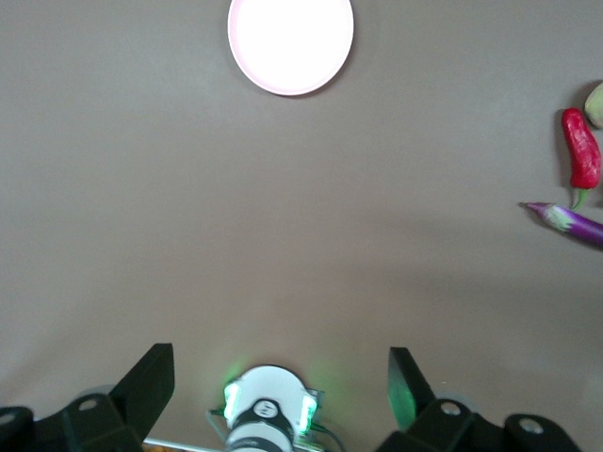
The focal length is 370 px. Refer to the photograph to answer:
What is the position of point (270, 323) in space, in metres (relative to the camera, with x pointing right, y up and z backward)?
(-0.067, -0.186, -0.727)

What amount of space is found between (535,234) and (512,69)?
28.9 cm

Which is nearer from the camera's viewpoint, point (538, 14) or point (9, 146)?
point (538, 14)

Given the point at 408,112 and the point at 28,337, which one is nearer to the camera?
the point at 408,112

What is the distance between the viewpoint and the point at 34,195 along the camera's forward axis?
0.687m

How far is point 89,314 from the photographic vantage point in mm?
745

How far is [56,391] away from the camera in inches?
31.42

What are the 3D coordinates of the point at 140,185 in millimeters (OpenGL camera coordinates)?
(-302, 83, -671)

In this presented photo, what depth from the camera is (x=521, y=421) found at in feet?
0.321

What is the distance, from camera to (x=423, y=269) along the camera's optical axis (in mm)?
681

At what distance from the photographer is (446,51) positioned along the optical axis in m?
0.587

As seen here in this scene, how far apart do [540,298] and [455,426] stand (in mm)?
715

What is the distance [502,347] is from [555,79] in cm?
49.2

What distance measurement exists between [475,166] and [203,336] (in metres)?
0.611

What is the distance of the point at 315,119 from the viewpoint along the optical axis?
0.624 m

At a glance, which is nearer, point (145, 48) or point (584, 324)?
point (145, 48)

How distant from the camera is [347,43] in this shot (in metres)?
0.570

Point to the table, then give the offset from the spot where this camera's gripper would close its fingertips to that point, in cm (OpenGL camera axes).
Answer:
[142, 236], offset (-29.9, 4.9, -53.2)
